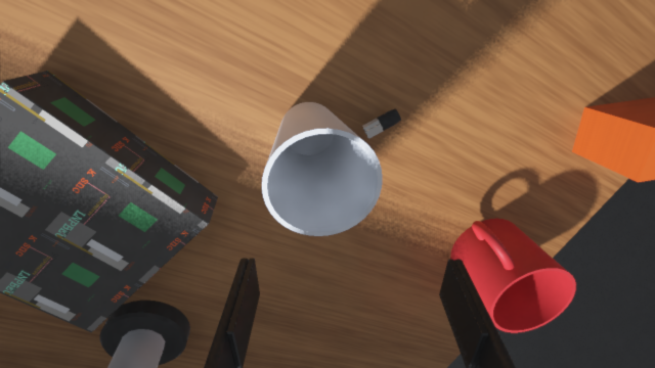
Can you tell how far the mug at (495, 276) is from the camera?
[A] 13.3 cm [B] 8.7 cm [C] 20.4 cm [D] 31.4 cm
[D] 31.4 cm

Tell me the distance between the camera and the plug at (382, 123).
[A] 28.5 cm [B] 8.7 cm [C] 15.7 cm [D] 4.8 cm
[A] 28.5 cm

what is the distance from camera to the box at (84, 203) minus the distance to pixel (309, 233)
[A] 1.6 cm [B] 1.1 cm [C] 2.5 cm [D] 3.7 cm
[D] 3.7 cm

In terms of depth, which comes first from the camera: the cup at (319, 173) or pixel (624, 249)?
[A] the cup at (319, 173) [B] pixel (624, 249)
[A] the cup at (319, 173)

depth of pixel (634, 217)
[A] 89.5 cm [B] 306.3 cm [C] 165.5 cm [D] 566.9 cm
[C] 165.5 cm

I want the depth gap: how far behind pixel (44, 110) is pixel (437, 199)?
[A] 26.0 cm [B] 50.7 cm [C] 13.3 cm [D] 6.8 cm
[C] 13.3 cm

